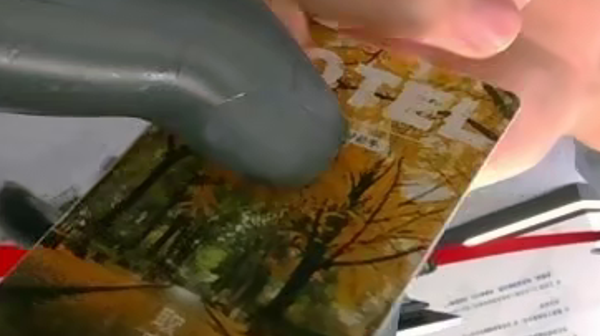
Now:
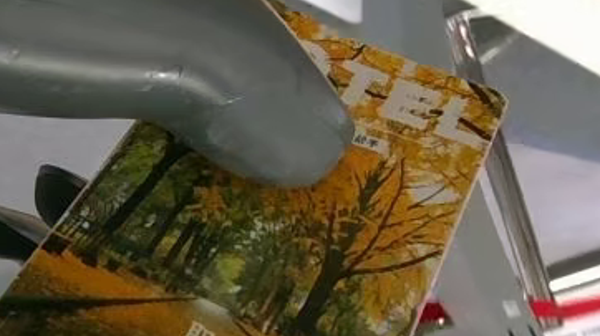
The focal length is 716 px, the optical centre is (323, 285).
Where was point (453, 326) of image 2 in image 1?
hidden
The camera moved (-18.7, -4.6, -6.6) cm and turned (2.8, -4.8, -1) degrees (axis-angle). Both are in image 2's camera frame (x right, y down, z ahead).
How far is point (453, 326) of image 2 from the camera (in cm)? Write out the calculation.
In image 1: hidden, so can't triangulate
Depth by eye ≈ 141.7 cm
